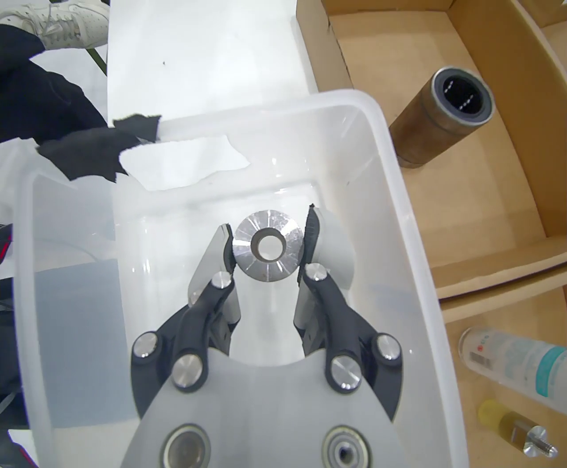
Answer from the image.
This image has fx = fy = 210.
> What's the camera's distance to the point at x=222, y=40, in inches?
9
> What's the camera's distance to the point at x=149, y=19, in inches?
9
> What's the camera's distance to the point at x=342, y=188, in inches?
6
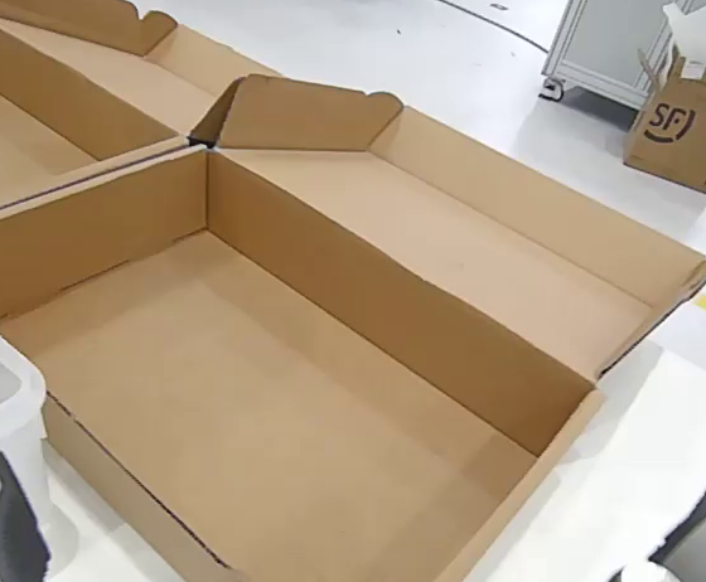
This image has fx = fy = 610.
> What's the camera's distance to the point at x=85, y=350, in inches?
15
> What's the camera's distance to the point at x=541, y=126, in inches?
103
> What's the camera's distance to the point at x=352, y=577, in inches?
11
